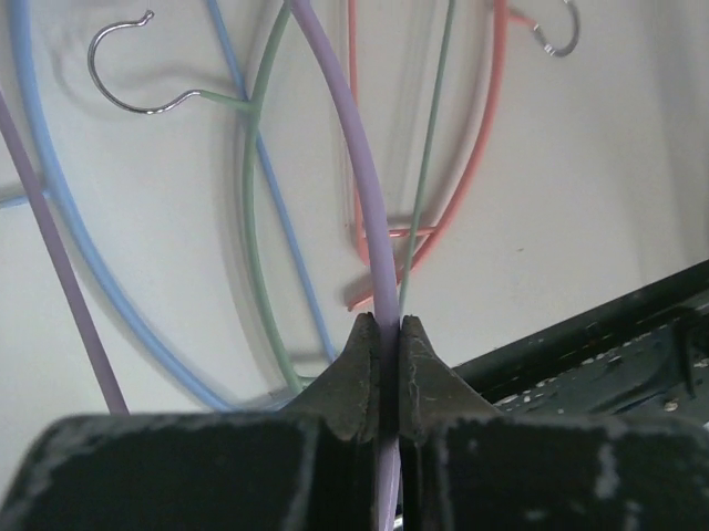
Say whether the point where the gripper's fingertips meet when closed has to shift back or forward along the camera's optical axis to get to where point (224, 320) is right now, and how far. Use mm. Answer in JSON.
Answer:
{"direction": "forward", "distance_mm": 146}

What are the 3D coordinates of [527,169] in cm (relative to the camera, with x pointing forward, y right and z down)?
(36.2, 13.6, -7.5)

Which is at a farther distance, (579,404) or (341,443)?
(579,404)

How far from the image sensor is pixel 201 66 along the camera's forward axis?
0.285 m

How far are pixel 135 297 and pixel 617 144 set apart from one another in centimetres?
38.8

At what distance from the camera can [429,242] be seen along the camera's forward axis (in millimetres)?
333

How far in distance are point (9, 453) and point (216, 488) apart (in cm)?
29.9

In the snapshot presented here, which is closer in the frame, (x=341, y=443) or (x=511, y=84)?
(x=341, y=443)

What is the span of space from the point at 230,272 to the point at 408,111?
0.161m

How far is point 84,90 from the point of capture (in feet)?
0.877

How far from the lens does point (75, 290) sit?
270 mm

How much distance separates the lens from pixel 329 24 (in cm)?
30.8

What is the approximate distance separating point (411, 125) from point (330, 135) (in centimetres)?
5.9

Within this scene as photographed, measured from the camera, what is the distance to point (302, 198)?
307 mm

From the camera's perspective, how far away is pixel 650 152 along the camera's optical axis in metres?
0.406

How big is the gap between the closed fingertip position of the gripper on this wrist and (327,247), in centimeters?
17.0

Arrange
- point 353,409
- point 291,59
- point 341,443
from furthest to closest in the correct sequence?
point 291,59
point 353,409
point 341,443

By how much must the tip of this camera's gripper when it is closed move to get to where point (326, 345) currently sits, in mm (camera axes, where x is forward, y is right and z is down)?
(165, -30, 34)

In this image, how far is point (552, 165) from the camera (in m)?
0.370

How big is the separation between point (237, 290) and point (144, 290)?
0.166 feet

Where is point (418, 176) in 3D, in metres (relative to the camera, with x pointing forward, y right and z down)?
(0.332, 0.045, -0.063)

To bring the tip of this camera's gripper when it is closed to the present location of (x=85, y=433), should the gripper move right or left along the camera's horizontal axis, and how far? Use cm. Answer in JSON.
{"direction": "left", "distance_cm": 3.1}

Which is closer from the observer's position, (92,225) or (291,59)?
(92,225)

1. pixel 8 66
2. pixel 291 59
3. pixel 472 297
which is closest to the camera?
pixel 8 66

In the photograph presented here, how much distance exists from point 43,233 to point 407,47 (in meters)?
0.248

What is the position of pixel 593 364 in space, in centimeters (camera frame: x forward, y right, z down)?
(39.2, 20.6, 8.6)

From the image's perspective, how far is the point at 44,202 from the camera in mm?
264
